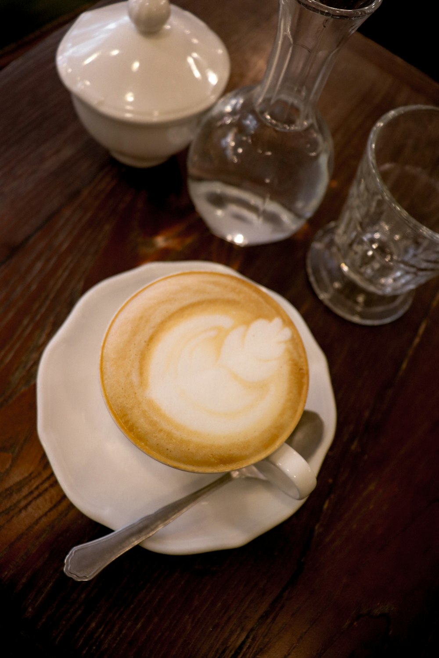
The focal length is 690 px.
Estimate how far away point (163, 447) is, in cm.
30.1
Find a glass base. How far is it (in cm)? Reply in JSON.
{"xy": [346, 287], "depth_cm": 41.3}
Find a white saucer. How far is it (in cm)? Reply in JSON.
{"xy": [126, 466], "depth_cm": 32.5}
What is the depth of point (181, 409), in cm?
30.8
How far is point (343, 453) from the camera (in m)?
0.363
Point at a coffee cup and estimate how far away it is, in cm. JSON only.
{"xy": [208, 377], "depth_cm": 31.6}
